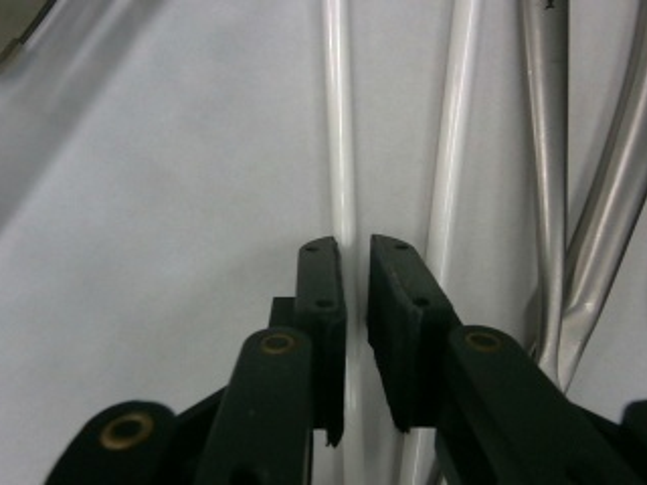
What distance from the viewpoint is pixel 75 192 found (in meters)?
0.111

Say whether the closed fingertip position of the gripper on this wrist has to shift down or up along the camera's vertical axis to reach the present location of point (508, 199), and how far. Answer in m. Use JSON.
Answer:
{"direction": "up", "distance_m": 0.019}

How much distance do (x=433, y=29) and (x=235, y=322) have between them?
92 mm

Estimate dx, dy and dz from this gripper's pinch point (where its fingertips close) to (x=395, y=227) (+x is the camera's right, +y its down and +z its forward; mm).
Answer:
(10, -11, -1)

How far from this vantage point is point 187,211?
0.112 meters

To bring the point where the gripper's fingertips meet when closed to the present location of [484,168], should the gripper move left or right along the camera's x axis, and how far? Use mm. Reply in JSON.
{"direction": "right", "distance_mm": 34}

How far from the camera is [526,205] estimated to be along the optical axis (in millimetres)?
114

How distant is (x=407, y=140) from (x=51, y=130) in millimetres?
92

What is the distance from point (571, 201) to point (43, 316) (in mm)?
137

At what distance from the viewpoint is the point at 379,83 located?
11.5cm

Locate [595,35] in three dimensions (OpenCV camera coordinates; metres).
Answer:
(0.072, -0.055, 0.117)

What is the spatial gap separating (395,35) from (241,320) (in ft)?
0.277

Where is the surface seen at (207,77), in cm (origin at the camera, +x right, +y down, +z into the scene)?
(-3.0, -4.3, 11.4)

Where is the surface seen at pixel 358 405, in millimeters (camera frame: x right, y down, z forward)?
(9, 40, 109)

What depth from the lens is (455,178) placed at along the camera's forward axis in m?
0.114

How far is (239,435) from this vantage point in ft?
0.161

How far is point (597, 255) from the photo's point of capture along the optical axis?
10.8 centimetres

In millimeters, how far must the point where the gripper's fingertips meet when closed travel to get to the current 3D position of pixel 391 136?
36

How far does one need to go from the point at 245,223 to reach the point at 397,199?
3.9 centimetres

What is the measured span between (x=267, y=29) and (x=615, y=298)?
0.374 ft

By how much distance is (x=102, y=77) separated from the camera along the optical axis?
0.113 metres

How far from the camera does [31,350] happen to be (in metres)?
0.108
